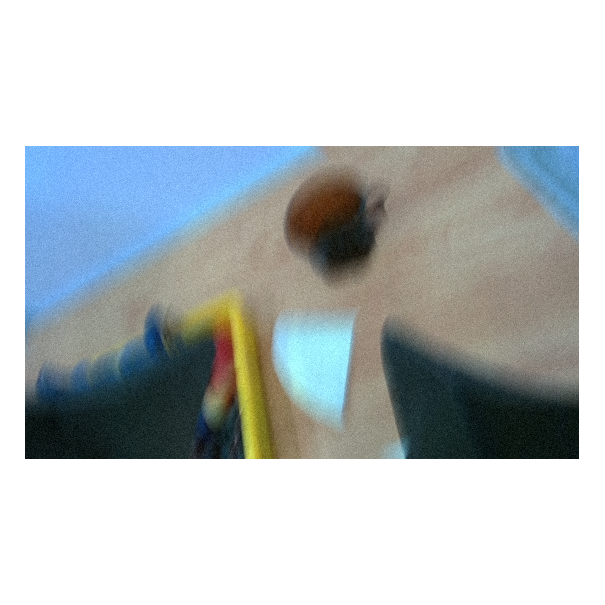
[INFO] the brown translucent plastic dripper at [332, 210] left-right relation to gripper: right
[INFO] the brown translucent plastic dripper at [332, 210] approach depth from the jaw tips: 25.9 cm
